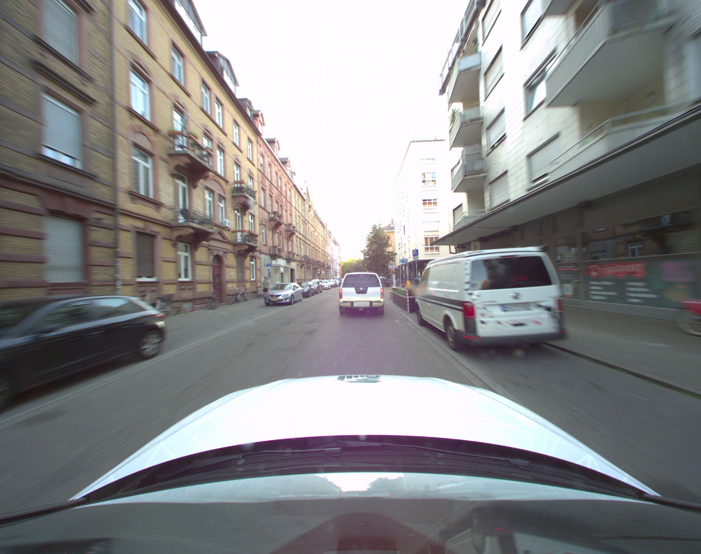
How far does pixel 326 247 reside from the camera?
77220mm

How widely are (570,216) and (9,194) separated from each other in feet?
54.3

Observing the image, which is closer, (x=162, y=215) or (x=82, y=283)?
(x=82, y=283)

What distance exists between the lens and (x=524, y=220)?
10858 mm

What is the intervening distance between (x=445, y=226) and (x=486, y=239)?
18.3 m

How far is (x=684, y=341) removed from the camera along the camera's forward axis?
4.62 meters

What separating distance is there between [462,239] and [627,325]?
1083cm

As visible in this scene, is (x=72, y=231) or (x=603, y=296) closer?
(x=603, y=296)

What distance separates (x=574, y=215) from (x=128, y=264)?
1654 cm

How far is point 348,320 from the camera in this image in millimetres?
9398

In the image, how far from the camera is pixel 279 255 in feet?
91.3

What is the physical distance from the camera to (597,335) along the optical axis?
18.1 ft

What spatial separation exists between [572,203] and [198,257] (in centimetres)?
1742

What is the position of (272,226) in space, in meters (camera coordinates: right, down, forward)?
(-8.63, -5.04, 27.39)

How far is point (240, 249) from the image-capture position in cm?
1944

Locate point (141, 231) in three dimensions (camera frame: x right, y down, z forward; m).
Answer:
(-9.15, -1.83, 11.22)

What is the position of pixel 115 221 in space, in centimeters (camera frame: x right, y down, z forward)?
(-920, -204, 1005)

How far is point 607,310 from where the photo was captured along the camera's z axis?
761 cm

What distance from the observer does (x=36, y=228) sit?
7.57 metres

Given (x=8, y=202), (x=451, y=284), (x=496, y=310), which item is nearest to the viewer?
(x=496, y=310)

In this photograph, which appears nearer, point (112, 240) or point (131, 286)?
point (112, 240)

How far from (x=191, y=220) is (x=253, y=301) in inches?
335

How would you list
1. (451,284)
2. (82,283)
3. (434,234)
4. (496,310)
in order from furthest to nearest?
(434,234)
(82,283)
(451,284)
(496,310)
